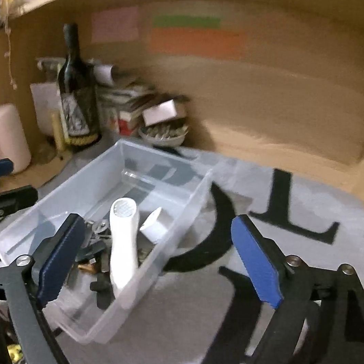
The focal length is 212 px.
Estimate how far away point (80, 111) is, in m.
0.38
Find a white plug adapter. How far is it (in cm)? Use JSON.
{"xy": [154, 225], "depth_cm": 25.2}
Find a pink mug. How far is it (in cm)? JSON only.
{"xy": [7, 138], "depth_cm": 37.2}
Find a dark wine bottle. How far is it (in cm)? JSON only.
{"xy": [76, 90], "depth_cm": 36.2}
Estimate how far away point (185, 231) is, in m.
0.28
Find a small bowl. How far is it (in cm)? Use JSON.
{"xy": [163, 135], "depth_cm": 43.6}
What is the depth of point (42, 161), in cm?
46.4
